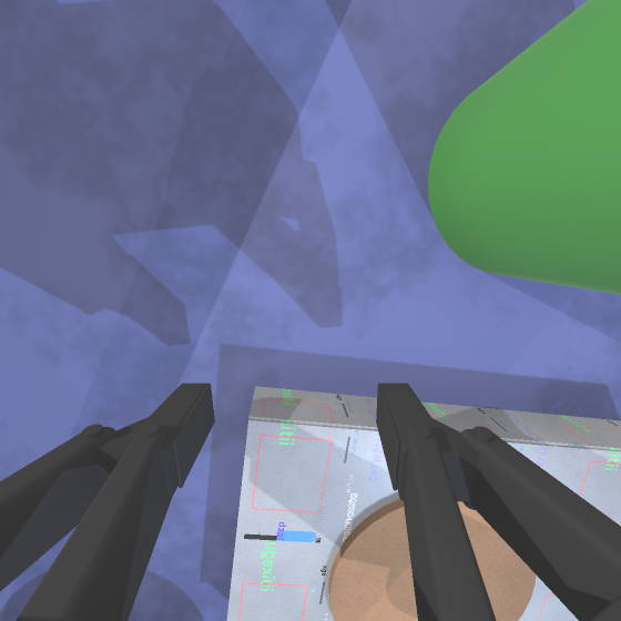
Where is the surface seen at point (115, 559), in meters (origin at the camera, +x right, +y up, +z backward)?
(-0.035, -0.045, -0.060)

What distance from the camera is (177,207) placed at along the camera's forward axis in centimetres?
13.0

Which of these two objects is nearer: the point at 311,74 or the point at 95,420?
the point at 311,74

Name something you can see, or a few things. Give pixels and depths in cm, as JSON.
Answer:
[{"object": "coaster", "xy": [386, 572], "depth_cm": 13.5}, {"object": "book", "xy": [346, 480], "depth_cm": 12.9}]

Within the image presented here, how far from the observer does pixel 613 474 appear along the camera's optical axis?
0.452 ft

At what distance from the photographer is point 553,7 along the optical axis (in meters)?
0.12

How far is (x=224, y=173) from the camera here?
0.13m

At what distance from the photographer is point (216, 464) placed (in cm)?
15.4

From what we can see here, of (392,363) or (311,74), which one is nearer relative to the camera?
(311,74)

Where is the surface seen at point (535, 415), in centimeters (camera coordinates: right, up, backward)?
(10.5, -4.9, -15.7)

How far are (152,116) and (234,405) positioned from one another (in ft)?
0.39

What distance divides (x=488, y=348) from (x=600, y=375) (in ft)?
0.19

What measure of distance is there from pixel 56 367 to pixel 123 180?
0.08 metres

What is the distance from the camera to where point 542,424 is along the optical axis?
0.15 metres

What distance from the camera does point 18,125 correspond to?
12.1 cm

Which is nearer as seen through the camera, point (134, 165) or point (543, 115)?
point (543, 115)

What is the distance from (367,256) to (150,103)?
99 millimetres

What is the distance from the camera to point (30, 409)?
0.14 meters
